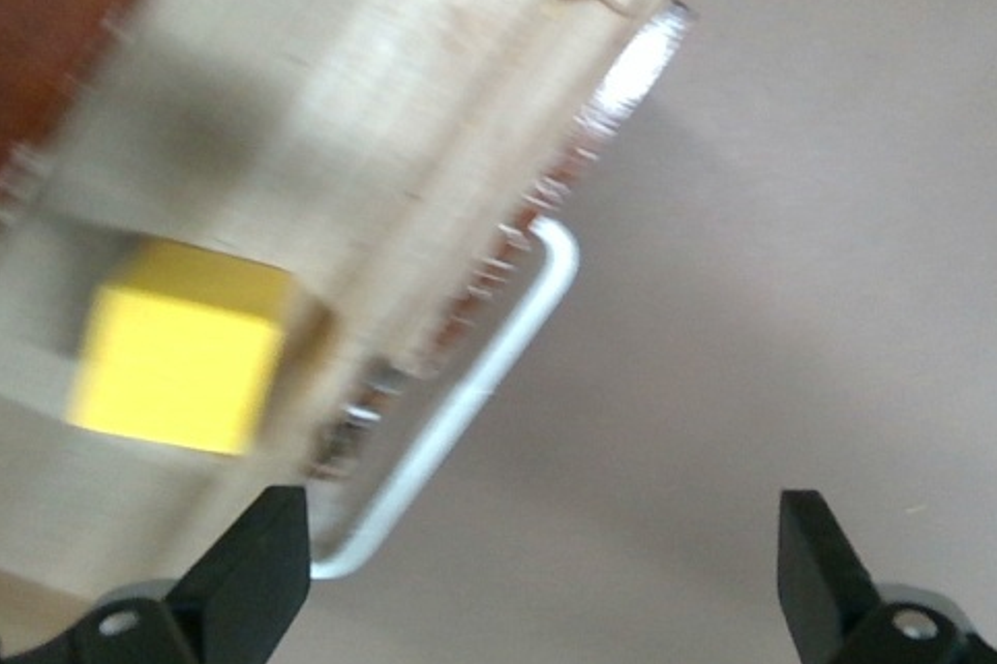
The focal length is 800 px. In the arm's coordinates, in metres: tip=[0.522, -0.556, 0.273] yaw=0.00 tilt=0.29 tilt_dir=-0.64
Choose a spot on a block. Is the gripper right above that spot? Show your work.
Block: pixel (185, 327)
Going straight down, the gripper lands at: (453, 216)
Gap right in the image ≈ -0.090 m
Gap up in the image ≈ 0.014 m (as if seen from straight overhead; perspective puts the point's pixel below the landing spot)
Image right, in the arm's axes = (cos(yaw), sin(yaw)) = (cos(0.00), sin(0.00)) = (1.000, 0.000)
Image up, in the arm's axes = (-sin(yaw), cos(yaw)) = (0.000, 1.000)
Move = gap right × image right + gap up × image up = -0.090 × (1.000, 0.000) + 0.014 × (0.000, 1.000) = (-0.090, 0.014) m
Goal = tip + move = (0.522, -0.556) + (-0.090, 0.014) = (0.432, -0.542) m
Distance to move = √((-0.090)² + 0.014²) = 0.091 m
Lined up (within 0.02 m)? 0.091 ≥ 0.02, so no
